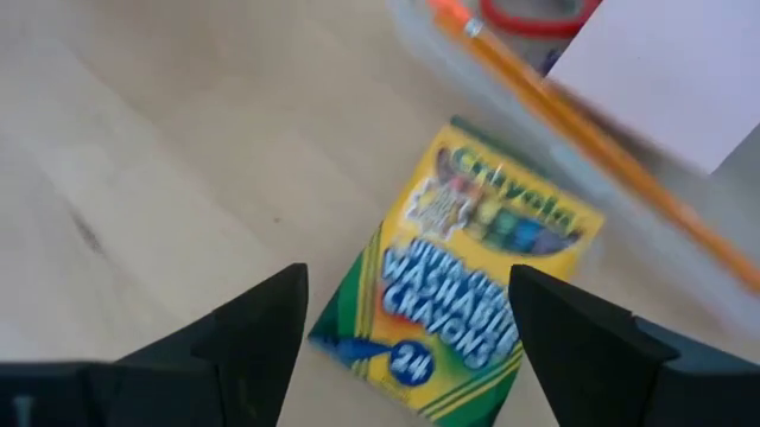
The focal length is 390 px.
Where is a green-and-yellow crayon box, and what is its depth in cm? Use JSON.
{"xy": [463, 297], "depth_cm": 14.4}
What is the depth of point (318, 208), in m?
0.179
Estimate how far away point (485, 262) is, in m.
0.147
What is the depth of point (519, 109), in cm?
18.6
